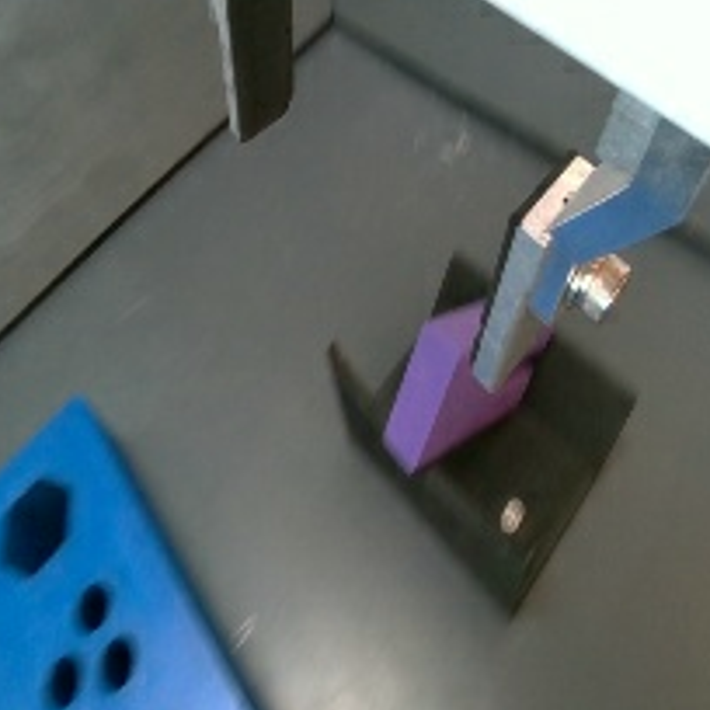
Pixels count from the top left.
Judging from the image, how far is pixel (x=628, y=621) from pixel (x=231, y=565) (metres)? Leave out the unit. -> 0.211
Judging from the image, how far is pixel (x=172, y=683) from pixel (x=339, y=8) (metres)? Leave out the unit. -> 0.454
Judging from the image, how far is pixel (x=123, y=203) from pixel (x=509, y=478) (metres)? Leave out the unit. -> 0.342
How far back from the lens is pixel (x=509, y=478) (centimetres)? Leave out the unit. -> 30.9
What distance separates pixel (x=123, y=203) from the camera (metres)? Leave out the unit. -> 0.443
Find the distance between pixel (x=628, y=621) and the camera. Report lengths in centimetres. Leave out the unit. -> 27.9
